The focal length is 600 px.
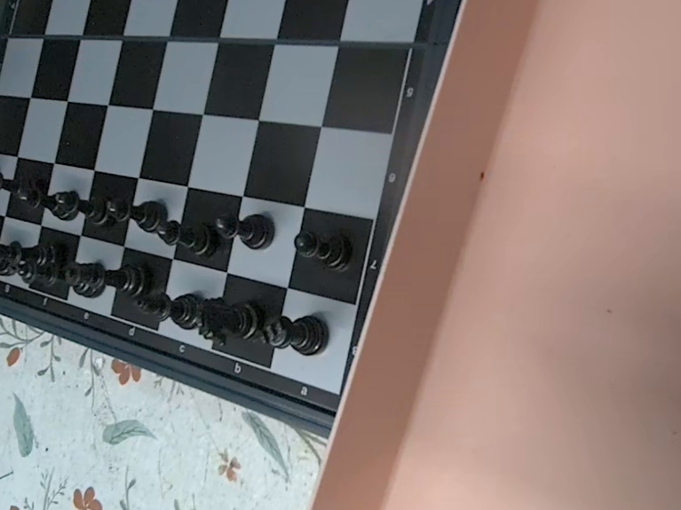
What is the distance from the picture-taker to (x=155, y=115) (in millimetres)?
251

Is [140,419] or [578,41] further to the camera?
[140,419]

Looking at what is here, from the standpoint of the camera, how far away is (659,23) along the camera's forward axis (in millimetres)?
183

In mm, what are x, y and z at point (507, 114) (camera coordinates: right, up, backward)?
(55, 43, -200)

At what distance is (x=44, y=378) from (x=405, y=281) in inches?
7.99

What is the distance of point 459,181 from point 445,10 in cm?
5.3

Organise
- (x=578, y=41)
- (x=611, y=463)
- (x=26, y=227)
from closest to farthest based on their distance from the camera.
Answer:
(x=611, y=463)
(x=578, y=41)
(x=26, y=227)

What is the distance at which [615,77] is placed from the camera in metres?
0.19

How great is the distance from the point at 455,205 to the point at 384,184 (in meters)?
0.02

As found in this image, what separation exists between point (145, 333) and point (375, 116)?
12.0cm

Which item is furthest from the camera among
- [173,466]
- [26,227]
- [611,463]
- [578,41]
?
[26,227]

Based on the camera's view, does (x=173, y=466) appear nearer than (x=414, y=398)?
No

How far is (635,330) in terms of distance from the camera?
0.565 feet

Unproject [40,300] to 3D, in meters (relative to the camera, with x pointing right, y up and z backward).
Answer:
(-0.134, -0.019, -0.269)

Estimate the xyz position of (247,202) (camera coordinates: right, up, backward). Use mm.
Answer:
(-34, 18, -223)

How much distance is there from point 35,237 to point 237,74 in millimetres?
122

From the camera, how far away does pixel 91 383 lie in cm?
27.6

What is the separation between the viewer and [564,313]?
0.599 ft

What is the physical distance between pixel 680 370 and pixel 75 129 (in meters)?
0.25

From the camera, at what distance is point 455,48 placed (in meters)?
0.17

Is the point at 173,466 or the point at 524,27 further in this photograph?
the point at 173,466

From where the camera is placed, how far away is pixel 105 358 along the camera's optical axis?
0.897 ft

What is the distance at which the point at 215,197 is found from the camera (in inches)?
9.05
